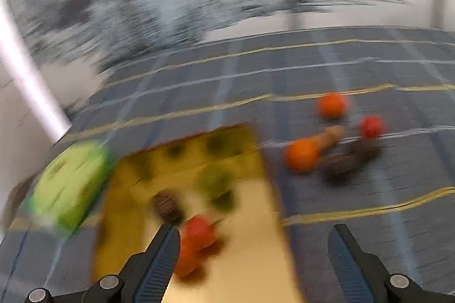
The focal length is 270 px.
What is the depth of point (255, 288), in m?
0.218
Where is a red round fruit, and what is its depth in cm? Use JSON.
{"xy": [372, 125], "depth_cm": 30.3}
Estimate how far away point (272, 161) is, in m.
0.321
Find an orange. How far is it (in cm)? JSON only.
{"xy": [302, 155], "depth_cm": 28.3}
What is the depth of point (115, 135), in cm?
43.5
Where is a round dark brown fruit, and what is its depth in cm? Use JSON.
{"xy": [167, 208], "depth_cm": 27.2}
